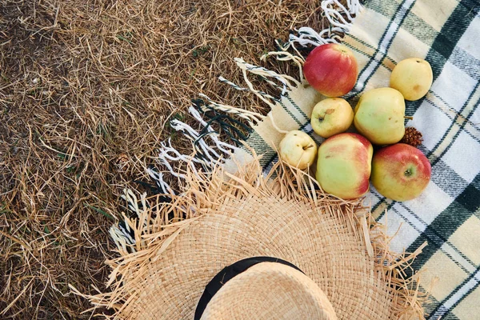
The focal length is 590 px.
[request] How much is the width of the apple located at [345, 166]?
A. 7.2 centimetres
B. 1.6 centimetres
C. 3.4 centimetres
[reply] A
[request] How wide is the yellow apple located at [381, 116] from the gripper's point of view?
A. 6.9 centimetres
B. 12.4 centimetres
[reply] A
[request] If you stretched a string from the yellow apple located at [381, 116] straight to the straw hat located at [248, 235], how long would it be?
A. 40.7 centimetres
B. 24.1 centimetres
[reply] B
